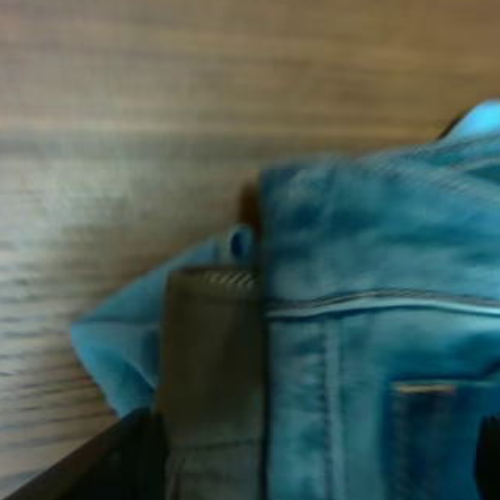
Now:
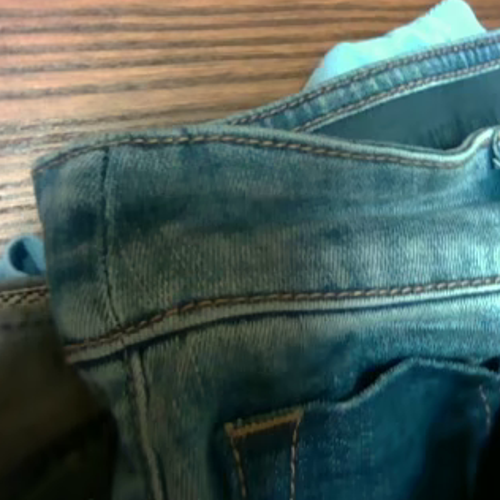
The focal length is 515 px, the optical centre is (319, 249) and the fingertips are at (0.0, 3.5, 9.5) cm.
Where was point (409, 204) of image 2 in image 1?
out of view
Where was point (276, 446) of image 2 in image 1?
[429, 409]
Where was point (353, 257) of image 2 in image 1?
[493, 275]
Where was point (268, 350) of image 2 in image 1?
[429, 334]
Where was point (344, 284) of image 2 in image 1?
[485, 294]
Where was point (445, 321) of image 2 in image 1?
out of view
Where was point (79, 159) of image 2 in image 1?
[308, 173]
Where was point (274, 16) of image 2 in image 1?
[427, 75]
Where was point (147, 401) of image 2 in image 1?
[338, 356]
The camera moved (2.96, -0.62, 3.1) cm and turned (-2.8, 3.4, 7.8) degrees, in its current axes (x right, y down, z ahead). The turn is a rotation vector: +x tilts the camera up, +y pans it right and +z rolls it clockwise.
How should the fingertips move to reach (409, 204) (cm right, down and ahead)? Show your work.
Same point in image 1: out of view, so can't triangulate
Depth by eye ≈ 10.2 cm
Right of the camera = (x − centre x) × depth ÷ focal length = (409 − 319) × 10.2 ÷ 515 = 1.8 cm
Down from the camera = (y − centre y) × depth ÷ focal length = (204 − 249) × 10.2 ÷ 515 = -0.9 cm
From the fingertips = (right, down, depth) − fingertips = (1.8, -0.9, 10.2) − (0.0, 3.5, 9.5) = (1.8, -4.4, 0.7) cm
Is that point where the fingertips would close? no
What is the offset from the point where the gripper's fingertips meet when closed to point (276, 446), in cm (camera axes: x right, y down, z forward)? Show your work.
Same point in image 1: (429, 409)
Lens distortion: small
With the camera's turn undone = (429, 409) rotated by (2.8, -3.4, -7.8) degrees = (415, 366)
Shift in x = 415 − 276 = 139 px
Pixels from centre = 415 − 319 = 96 px
Depth = (focal length × move right − pixels from centre × move ahead) ÷ shift = (515 × 2.96 − 96 × 3.1) ÷ 139 = (1524.4 − 297.6) ÷ 139 = 1226.8 ÷ 139 = 8.8 cm
Right of the camera = (x − centre x) × depth ÷ focal length = (276 − 319) × 8.8 ÷ 515 = -0.7 cm
Down from the camera = (y − centre y) × depth ÷ focal length = (446 − 249) × 8.8 ÷ 515 = 3.4 cm
From the fingertips = (right, down, depth) − fingertips = (-0.7, 3.4, 8.8) − (0.0, 3.5, 9.5) = (-0.7, -0.1, -0.7) cm
Is that point where the fingertips would close? yes
